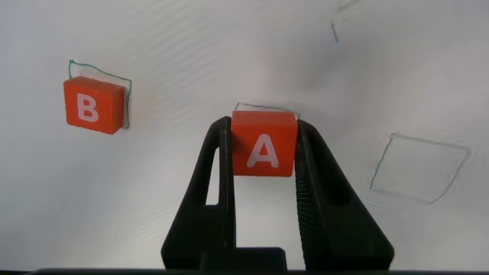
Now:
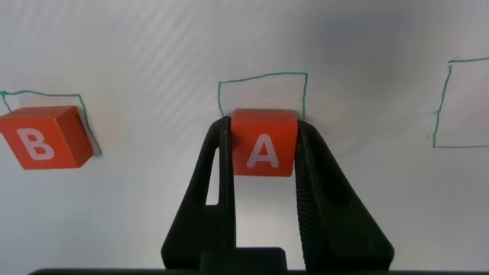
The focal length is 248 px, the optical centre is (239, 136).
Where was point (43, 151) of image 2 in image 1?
[90, 115]
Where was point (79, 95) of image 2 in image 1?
[130, 81]
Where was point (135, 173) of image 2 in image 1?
[150, 149]
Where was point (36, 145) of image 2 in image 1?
[86, 109]
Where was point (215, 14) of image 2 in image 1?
[250, 57]
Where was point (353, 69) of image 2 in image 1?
[330, 120]
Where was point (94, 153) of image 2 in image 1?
[123, 126]
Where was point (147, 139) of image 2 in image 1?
[169, 126]
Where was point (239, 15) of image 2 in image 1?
[266, 63]
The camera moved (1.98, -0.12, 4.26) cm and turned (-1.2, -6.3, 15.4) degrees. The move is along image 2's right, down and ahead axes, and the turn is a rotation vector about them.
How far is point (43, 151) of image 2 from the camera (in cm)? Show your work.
Match in image 1: (90, 115)
Lens distortion: small
Without the rotation = (90, 115) rotated by (1.2, 6.3, -15.4) degrees = (124, 146)
Parallax in x = 124 - 43 = 81 px
Pixels from centre = 124 - 239 = -115 px
Depth = (focal length · move right - pixels from centre · move ahead) / parallax = (248 · 1.98 - (-115) · 4.26) / 81 = (491.04 - (-489.9)) / 81 = 980.94 / 81 = 12.1 cm
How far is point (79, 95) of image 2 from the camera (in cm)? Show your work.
Match in image 1: (130, 81)
Lens distortion: small
Without the rotation = (130, 81) rotated by (1.2, 6.3, -15.4) degrees = (150, 104)
Parallax in x = 150 - 79 = 71 px
Pixels from centre = 150 - 239 = -89 px
Depth = (focal length · move right - pixels from centre · move ahead) / parallax = (248 · 1.98 - (-89) · 4.26) / 71 = (491.04 - (-379.14)) / 71 = 870.18 / 71 = 12.3 cm
